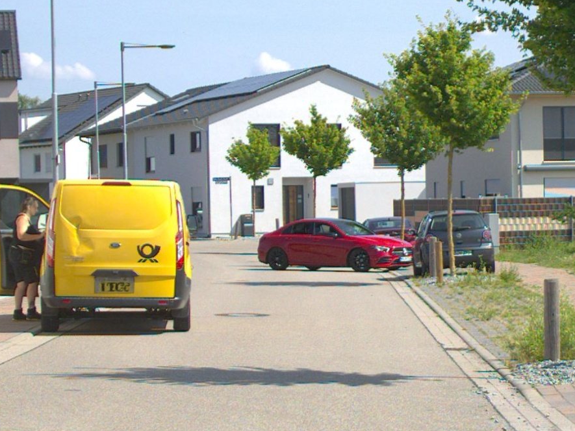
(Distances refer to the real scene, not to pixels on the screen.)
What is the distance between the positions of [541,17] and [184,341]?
7.68 m

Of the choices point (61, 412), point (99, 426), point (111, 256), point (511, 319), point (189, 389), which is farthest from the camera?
point (511, 319)

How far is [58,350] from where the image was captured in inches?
1004

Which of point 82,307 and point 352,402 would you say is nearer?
point 352,402

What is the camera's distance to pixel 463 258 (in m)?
45.3

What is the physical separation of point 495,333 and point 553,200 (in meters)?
40.8

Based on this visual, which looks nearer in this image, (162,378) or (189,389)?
(189,389)

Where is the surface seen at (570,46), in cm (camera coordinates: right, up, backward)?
(265, 158, -2084)

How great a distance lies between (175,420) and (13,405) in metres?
1.77

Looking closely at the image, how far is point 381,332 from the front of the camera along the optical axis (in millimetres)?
29074

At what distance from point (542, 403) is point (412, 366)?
465 cm

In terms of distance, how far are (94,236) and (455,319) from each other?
6.30 m

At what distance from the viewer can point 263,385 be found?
2024cm

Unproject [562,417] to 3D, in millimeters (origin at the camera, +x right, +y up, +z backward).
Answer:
(2145, -1565, -17273)

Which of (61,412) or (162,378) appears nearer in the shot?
(61,412)

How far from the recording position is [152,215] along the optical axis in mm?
28566

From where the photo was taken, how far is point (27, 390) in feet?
63.9

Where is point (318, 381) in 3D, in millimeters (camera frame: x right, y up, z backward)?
(292, -1529, -20654)

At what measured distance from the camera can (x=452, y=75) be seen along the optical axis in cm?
4555

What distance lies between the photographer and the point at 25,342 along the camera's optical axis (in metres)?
26.2

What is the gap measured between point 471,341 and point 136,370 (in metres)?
6.26

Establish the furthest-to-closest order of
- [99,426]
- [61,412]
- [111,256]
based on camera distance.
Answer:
[111,256]
[61,412]
[99,426]

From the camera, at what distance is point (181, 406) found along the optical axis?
18.1m
